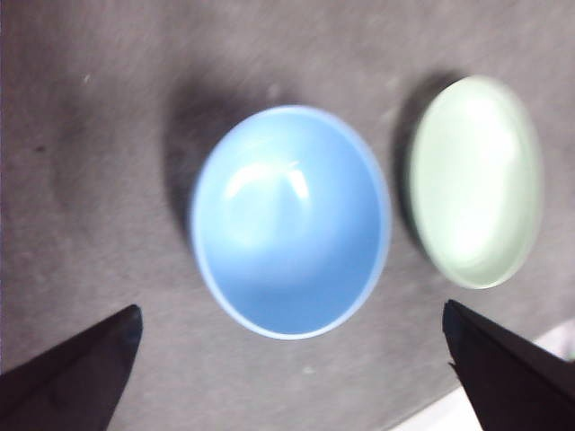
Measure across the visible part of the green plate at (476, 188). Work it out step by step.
True size ≈ 20.1 cm
Edge pixels: (475, 76), (475, 287)
Apparent size = 287 - 76 = 211 px
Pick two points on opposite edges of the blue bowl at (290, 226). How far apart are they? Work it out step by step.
True size ≈ 14.0 cm
Edge pixels: (249, 117), (333, 327)
Apparent size = sqrt((333 - 249)^2 + (327 - 117)^2) = 226 px
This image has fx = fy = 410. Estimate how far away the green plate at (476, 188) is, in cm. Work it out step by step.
Depth = focal length * true size / apparent size = 410 * 20.1 / 211 = 39.1 cm
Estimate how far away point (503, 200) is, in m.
0.449
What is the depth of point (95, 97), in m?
0.233
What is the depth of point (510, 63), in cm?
46.9
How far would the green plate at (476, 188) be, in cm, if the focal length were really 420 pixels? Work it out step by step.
Depth = focal length * true size / apparent size = 420 * 20.1 / 211 = 40.0 cm
